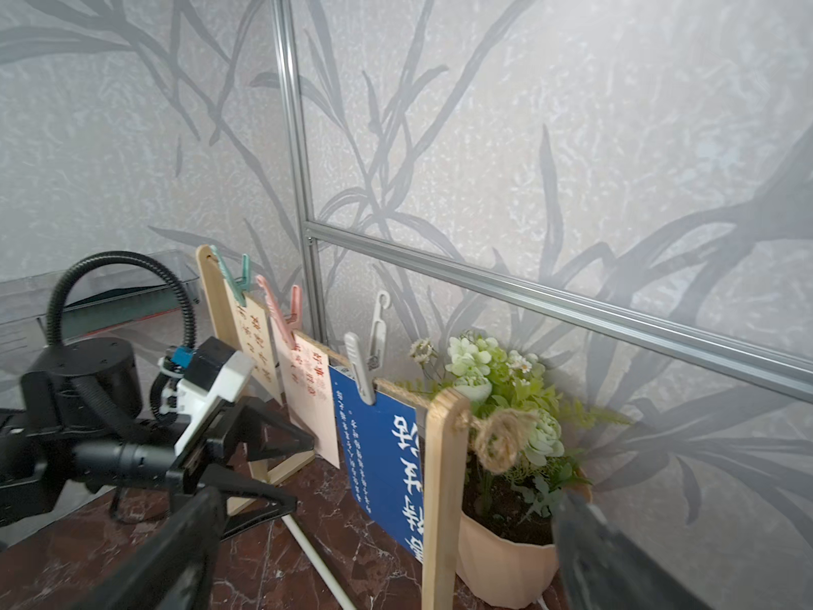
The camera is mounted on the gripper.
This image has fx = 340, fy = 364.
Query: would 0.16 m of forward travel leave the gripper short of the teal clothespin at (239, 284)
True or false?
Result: True
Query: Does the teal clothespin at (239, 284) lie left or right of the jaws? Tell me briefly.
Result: It's left for the teal clothespin at (239, 284).
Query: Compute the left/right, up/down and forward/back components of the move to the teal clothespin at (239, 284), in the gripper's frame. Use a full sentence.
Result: Move 0.175 m to the left, 0.070 m down and 0.307 m forward.
